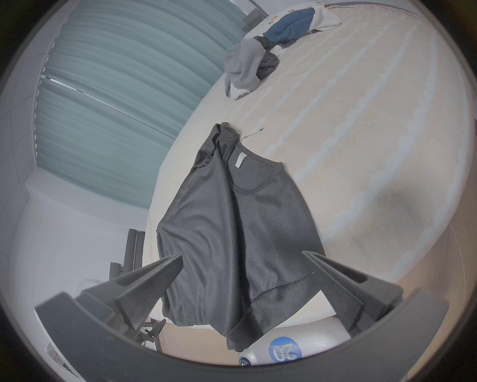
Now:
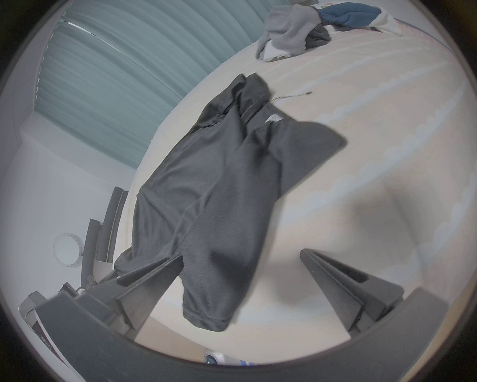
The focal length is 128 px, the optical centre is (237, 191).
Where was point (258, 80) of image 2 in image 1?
[228, 129]
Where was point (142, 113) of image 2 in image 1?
[141, 157]
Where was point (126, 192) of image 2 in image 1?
[141, 232]
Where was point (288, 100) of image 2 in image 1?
[249, 139]
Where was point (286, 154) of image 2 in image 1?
[252, 179]
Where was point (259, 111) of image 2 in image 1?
[233, 150]
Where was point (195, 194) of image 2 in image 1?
[204, 218]
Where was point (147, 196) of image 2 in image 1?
[167, 228]
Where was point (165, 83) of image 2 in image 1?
[156, 127]
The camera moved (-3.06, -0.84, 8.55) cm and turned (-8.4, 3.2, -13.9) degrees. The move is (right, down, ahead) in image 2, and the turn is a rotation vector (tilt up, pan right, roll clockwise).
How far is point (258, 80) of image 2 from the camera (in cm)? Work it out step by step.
In image 1: (228, 129)
Lens distortion: too large to triangulate
Depth by eye ≈ 16.2 cm
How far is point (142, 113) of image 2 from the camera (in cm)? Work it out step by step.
In image 1: (141, 157)
Lens distortion: too large to triangulate
Depth by eye ≈ 123.5 cm
